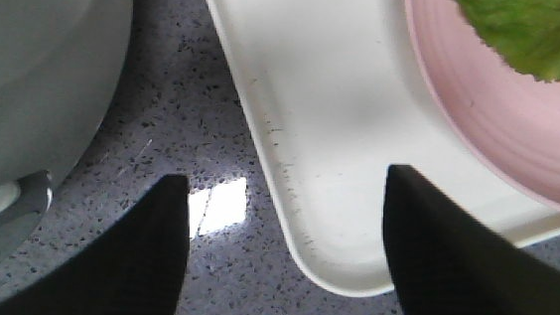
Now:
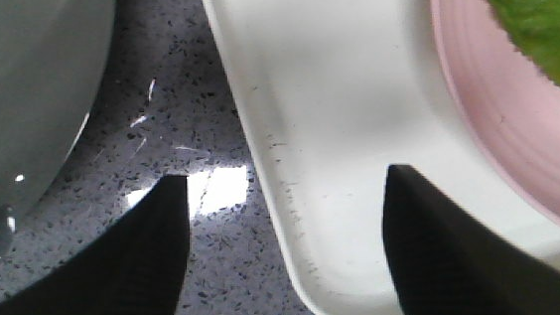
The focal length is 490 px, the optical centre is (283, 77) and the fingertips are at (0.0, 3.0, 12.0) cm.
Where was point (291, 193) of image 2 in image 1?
[287, 173]
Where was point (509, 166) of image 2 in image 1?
[481, 146]
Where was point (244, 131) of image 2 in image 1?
[246, 117]
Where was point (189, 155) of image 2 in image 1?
[196, 141]
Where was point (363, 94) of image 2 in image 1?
[351, 87]
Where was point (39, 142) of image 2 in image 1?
[65, 127]
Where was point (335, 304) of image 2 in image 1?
[328, 272]
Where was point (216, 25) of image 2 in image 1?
[220, 24]
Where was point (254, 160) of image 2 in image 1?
[255, 142]
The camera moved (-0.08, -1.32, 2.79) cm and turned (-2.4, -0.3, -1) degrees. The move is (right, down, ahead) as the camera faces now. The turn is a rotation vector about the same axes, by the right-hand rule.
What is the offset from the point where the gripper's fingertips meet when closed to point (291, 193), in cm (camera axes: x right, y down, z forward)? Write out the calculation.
Match in image 1: (287, 173)
Lens distortion: small
Without the rotation = (287, 173) rotated by (2.4, 0.3, 1) degrees = (288, 152)
Parallax in y = 152 - 193 = -41 px
Pixels from centre = 152 - 77 = 75 px
Depth = (focal length * move down - pixels from centre * move ahead) / parallax = (490 * (-1.32) - 75 * 2.79) / (-41) = (-646.8 - 209.25) / (-41) = -856.05 / (-41) = 20.9 cm
Right of the camera = (x - centre x) * depth / focal length = (291 - 283) * 20.9 / 490 = 0.3 cm
Down from the camera = (y - centre y) * depth / focal length = (193 - 77) * 20.9 / 490 = 4.9 cm
From the fingertips = (right, down, depth) - fingertips = (0.3, 4.9, 20.9) - (0.0, 3.0, 12.0) = (0.3, 1.9, 8.9) cm
Between the fingers? no
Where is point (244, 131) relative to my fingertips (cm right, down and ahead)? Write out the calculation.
Match in image 1: (246, 117)
Lens distortion: small
Without the rotation = (246, 117) rotated by (2.4, 0.3, 1) degrees = (248, 96)
Parallax in y = 96 - 131 = -35 px
Pixels from centre = 96 - 77 = 19 px
Depth = (focal length * move down - pixels from centre * move ahead) / parallax = (490 * (-1.32) - 19 * 2.79) / (-35) = (-646.8 - 53.01) / (-35) = -699.81 / (-35) = 20.0 cm
Right of the camera = (x - centre x) * depth / focal length = (244 - 283) * 20.0 / 490 = -1.6 cm
Down from the camera = (y - centre y) * depth / focal length = (131 - 77) * 20.0 / 490 = 2.2 cm
From the fingertips = (right, down, depth) - fingertips = (-1.6, 2.2, 20.0) - (0.0, 3.0, 12.0) = (-1.6, -0.8, 8.0) cm
Between the fingers? no
